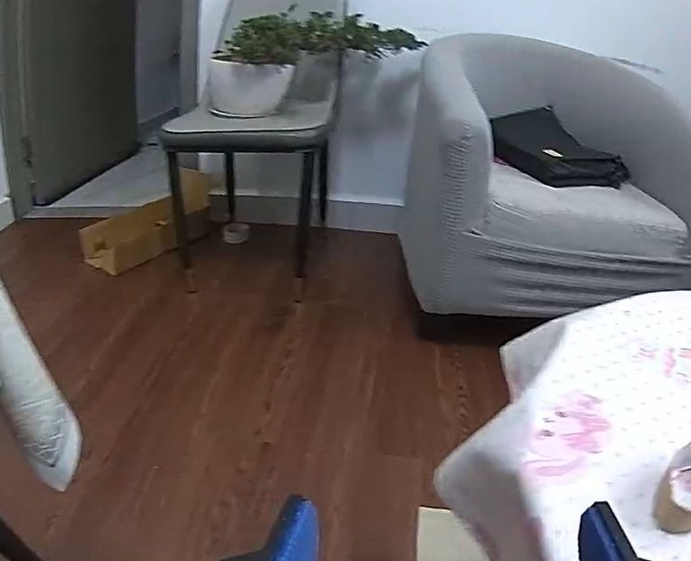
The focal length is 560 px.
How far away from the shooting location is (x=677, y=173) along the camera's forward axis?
110.8cm

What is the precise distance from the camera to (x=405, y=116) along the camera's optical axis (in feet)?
5.33

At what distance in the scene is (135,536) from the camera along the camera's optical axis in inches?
30.16

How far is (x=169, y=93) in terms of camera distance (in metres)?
2.71

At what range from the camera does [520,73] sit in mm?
1391

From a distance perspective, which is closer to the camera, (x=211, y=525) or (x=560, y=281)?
(x=211, y=525)

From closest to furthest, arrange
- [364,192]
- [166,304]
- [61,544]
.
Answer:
[61,544], [166,304], [364,192]

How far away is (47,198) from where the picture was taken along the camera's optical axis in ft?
6.93

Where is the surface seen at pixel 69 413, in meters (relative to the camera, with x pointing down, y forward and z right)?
(0.122, 0.508, -0.286)

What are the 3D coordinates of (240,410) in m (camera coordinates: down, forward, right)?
(0.241, 1.039, -0.205)

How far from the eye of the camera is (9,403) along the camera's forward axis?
448 millimetres

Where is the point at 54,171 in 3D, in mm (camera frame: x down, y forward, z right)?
(-500, 2137, -1254)

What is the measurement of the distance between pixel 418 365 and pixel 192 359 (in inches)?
19.29

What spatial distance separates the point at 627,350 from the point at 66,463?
1.698 feet

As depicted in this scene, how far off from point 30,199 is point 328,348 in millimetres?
1577

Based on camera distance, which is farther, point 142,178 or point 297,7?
point 142,178

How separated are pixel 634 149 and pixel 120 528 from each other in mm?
1393

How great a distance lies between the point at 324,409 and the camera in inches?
41.10

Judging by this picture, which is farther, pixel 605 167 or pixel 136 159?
pixel 136 159

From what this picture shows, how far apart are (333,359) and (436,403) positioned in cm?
25.0

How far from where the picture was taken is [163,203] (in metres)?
1.75

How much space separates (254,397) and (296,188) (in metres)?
0.88

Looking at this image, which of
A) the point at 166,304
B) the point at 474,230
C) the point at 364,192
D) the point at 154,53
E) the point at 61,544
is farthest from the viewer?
the point at 154,53
